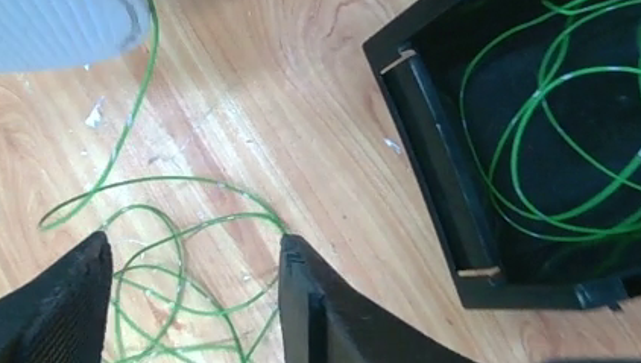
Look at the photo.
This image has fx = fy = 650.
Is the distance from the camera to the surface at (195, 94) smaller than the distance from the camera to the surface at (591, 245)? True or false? False
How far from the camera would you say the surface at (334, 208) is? Approximately 12.7 inches
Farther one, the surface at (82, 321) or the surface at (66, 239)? The surface at (66, 239)
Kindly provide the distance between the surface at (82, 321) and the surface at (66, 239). Approximately 11.1 inches
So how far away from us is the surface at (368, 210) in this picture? Approximately 12.6 inches
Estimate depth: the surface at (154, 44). Approximately 13.2 inches
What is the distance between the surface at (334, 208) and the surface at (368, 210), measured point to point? Approximately 0.6 inches
